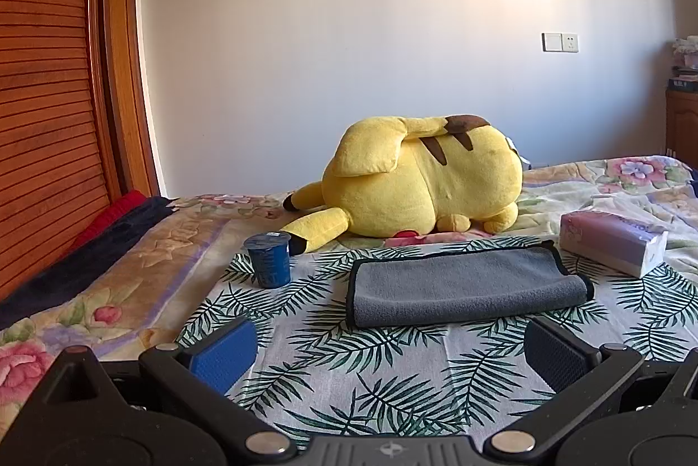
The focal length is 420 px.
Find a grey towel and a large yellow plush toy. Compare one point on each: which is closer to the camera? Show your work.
Grey towel: at (496, 282), depth ≈ 52.8 cm
Large yellow plush toy: at (396, 174), depth ≈ 75.2 cm
Depths: 52.8 < 75.2
Closer to the camera: grey towel
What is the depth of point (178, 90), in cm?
170.1
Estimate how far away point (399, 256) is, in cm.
63.6
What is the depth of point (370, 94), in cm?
172.5
